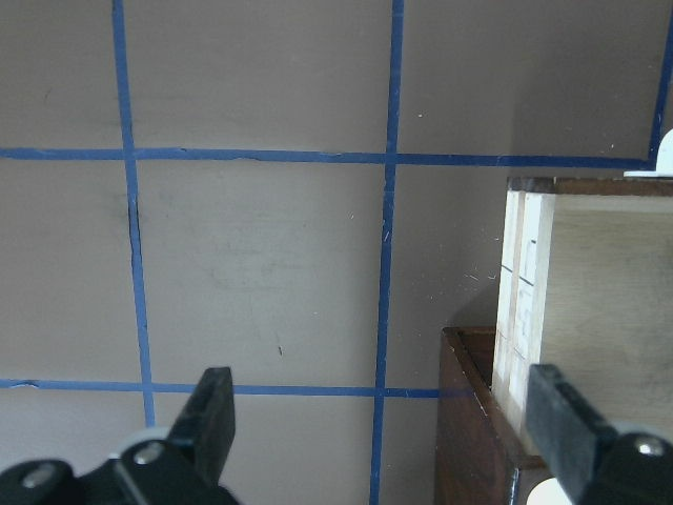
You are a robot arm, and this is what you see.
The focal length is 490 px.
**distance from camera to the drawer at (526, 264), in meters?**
0.313

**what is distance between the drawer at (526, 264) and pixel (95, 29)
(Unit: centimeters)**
40.1

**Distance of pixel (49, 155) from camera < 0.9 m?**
yes

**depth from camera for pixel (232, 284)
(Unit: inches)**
18.7

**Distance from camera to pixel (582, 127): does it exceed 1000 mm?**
no

